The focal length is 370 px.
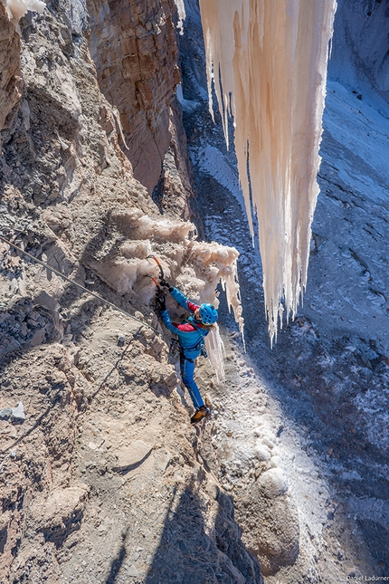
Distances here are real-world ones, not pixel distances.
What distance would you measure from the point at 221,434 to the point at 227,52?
607 cm

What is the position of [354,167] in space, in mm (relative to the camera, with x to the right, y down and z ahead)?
(6310, -4933, 14586)

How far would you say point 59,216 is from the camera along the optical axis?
371cm

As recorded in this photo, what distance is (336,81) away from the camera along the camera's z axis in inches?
869

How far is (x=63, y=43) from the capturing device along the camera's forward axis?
4816 millimetres

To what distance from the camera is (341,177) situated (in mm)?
13695

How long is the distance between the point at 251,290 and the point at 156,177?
394cm

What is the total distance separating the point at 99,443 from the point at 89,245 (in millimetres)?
1946

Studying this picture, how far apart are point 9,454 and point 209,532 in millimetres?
1640

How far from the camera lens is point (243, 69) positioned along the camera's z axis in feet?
9.42

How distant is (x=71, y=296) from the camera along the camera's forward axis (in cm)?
352

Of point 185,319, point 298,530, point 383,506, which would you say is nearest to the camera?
point 185,319

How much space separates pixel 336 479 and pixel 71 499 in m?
6.19

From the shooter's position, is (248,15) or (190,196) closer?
(248,15)

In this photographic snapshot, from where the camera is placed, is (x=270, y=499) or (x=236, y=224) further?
(x=236, y=224)

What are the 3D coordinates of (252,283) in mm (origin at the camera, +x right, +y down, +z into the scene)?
(1611, -225, 10188)

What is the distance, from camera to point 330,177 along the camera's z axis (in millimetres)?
13438

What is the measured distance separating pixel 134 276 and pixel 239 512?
4287 mm

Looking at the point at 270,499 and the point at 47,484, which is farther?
the point at 270,499

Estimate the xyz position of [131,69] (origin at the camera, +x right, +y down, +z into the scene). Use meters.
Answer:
(-1.36, -4.82, 8.00)

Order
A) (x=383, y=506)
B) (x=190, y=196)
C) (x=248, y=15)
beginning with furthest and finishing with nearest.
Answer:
(x=190, y=196), (x=383, y=506), (x=248, y=15)

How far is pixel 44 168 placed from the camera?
3680 mm

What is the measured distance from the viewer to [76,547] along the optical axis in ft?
7.88
